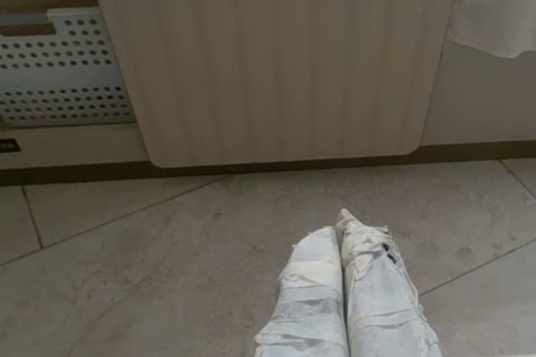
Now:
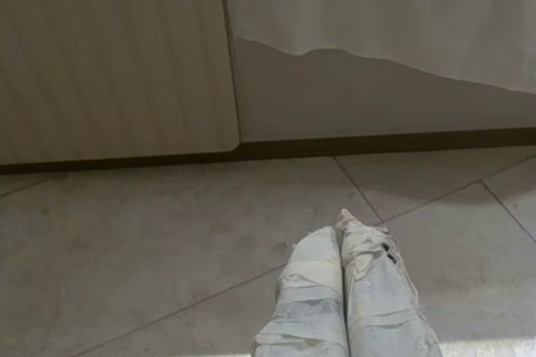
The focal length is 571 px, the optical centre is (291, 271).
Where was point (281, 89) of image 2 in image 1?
[475, 92]
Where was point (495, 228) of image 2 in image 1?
out of view
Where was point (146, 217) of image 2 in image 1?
[322, 221]
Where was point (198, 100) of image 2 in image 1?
[392, 104]
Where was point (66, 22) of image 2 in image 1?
[290, 24]
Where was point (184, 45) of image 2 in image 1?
[398, 48]
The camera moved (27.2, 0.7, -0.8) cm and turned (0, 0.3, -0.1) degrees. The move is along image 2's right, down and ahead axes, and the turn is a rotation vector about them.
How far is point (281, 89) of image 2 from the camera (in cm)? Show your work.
Same point in image 1: (475, 92)
Lens distortion: small
Without the rotation = (475, 92) rotated by (0, -0.3, 0.1) degrees = (472, 93)
Shift in x = 472 - 281 = 191 px
Pixels from centre = 472 - 291 = 181 px
Depth = (focal length × move right - pixels from centre × move ahead) / shift = (571 × 27.2 - 181 × (-0.8)) / 191 = (15531.2 - (-144.8)) / 191 = 15676 / 191 = 82.1 cm
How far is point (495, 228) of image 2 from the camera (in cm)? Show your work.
Same point in image 1: out of view, so can't triangulate
Estimated depth ≈ 86.7 cm
